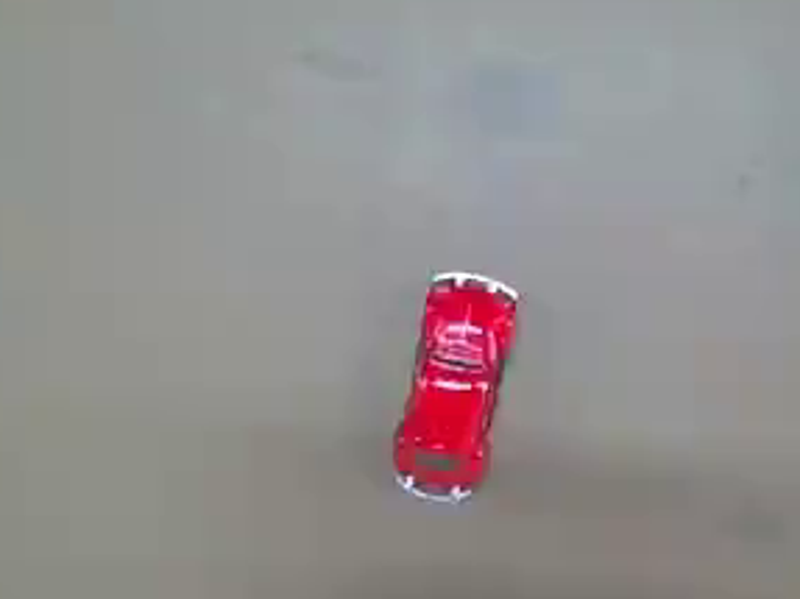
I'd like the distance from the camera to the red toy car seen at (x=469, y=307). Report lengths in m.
Around 0.528 m.
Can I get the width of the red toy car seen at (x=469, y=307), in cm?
Around 4.2 cm.
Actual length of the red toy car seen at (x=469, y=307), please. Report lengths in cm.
Around 11.8 cm.
